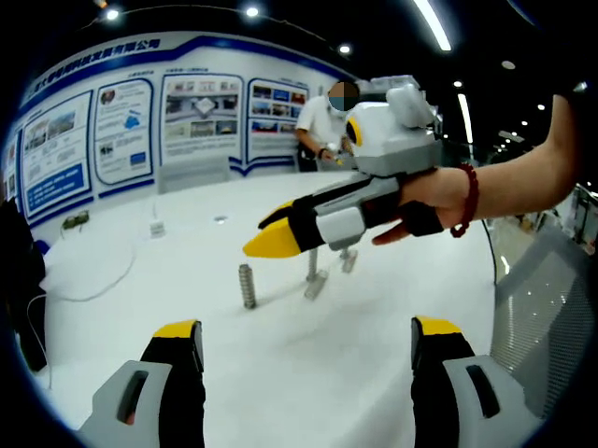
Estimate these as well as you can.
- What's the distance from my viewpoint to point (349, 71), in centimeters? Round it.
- 277 cm
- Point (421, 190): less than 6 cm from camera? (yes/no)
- no
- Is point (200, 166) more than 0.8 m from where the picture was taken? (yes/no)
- yes
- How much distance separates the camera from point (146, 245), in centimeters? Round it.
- 34 cm
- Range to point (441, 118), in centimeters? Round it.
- 265 cm
